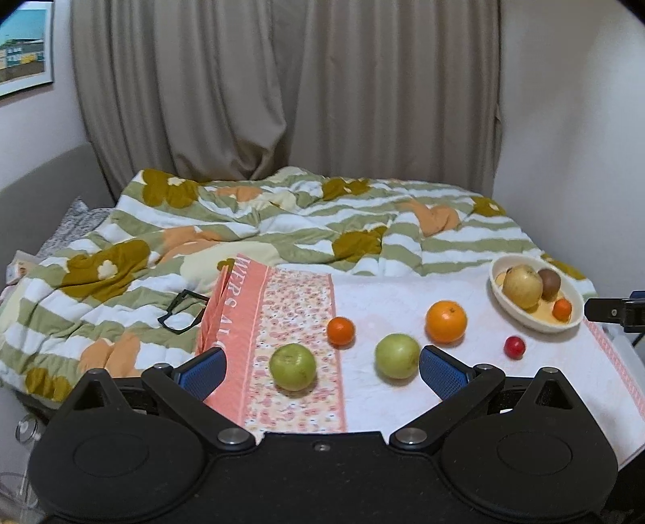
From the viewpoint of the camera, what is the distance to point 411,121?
51.60 inches

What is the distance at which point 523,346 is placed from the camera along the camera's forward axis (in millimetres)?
338

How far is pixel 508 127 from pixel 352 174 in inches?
34.10

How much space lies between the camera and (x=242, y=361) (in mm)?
364

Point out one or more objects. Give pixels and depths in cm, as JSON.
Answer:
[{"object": "pink towel", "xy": [403, 298], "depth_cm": 45.6}, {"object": "red fruit", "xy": [514, 347], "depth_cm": 34.2}, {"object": "big orange", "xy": [446, 321], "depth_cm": 36.1}, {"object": "bowl", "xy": [532, 318], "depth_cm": 36.0}, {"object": "mandarin", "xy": [340, 331], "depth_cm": 37.3}]

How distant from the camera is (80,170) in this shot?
1.03 meters

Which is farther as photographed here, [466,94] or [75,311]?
[466,94]

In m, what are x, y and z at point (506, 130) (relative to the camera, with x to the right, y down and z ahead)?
(0.906, -0.744, 1.143)

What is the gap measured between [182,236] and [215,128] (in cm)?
63.6

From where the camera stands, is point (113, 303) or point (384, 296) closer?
point (384, 296)

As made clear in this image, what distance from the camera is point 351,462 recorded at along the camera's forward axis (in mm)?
54

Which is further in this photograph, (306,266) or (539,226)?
(539,226)

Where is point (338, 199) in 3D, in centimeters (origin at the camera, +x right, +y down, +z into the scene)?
(6.1, -32.9, 118.8)

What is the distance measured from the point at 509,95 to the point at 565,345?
1.32m

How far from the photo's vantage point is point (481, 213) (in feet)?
3.60

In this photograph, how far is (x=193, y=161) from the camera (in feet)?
4.18

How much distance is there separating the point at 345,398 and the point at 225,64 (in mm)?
1350

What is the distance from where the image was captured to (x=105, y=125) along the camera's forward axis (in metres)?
1.09
